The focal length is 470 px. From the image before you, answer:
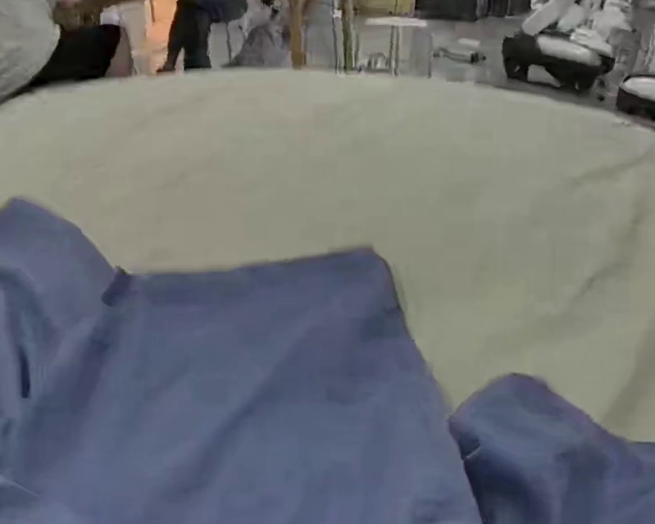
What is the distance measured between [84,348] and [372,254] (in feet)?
0.572

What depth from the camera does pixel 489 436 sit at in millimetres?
152

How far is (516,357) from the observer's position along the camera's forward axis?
0.209 m

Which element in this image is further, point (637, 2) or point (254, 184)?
point (637, 2)

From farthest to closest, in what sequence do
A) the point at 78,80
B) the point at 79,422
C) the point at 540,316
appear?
the point at 78,80 → the point at 540,316 → the point at 79,422

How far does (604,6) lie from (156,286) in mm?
3955

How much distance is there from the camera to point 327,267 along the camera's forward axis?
27.7 cm

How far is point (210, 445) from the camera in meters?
0.178

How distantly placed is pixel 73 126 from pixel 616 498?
803 millimetres

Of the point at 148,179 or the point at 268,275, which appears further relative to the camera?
the point at 148,179

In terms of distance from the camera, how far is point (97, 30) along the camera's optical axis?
160.6 cm

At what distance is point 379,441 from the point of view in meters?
0.167

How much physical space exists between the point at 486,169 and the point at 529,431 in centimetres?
30.9

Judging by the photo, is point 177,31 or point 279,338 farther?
point 177,31

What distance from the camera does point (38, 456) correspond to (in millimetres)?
180

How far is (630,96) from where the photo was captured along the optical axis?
6.845ft

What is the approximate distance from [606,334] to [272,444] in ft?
0.597

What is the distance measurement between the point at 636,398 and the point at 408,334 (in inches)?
4.64

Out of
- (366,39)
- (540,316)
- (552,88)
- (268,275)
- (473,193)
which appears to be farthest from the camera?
(552,88)

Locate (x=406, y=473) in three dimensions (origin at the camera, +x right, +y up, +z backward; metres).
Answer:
(0.026, -0.074, -0.150)

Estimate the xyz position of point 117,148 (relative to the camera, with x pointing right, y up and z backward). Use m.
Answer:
(-0.251, 0.141, -0.527)

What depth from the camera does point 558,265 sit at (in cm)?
27.5

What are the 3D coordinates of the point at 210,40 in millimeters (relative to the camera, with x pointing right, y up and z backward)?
(-706, 1262, -2499)
